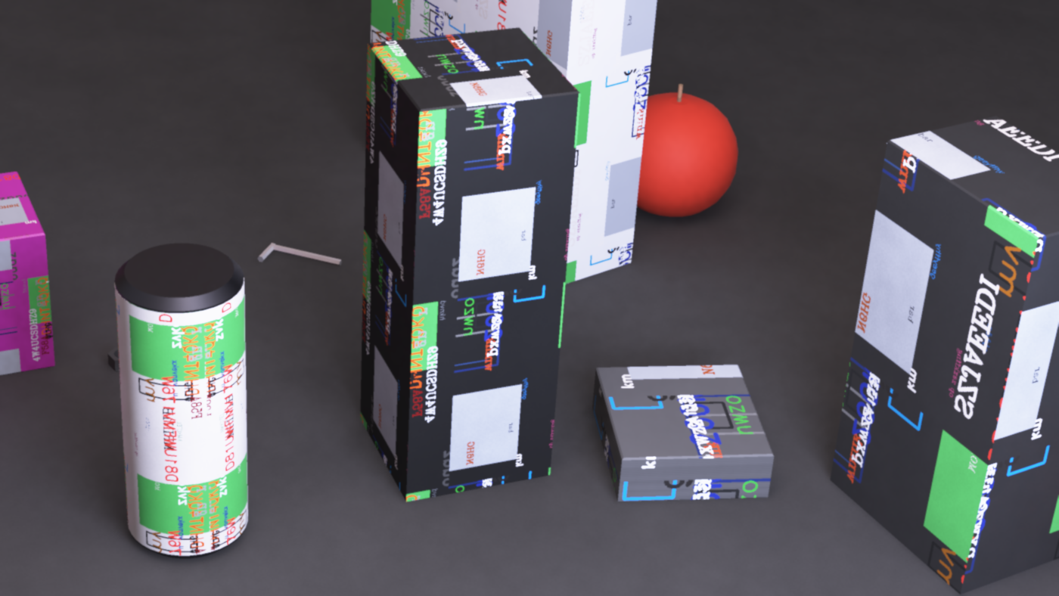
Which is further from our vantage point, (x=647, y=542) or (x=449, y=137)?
(x=647, y=542)

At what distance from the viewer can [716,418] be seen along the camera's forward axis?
0.953 meters

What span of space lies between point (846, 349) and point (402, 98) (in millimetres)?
333

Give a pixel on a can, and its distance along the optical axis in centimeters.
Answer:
[183, 398], 83.1 centimeters

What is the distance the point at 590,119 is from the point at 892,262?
9.08 inches

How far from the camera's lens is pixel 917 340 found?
0.876 m

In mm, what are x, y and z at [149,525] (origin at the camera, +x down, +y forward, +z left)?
(99, 869, 165)

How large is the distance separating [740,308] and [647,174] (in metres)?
0.102

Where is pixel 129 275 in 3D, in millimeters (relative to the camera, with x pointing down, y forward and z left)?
(-9, 823, 165)

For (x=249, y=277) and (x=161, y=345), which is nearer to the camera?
(x=161, y=345)

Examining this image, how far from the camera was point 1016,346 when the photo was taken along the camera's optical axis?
822 millimetres

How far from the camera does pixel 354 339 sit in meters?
1.041

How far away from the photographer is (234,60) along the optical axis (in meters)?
1.326

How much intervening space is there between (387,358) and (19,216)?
0.204 meters

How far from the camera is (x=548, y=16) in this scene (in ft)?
3.377

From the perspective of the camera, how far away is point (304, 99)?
4.207 feet

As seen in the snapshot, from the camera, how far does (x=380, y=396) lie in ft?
3.075

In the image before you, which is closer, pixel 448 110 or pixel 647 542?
pixel 448 110
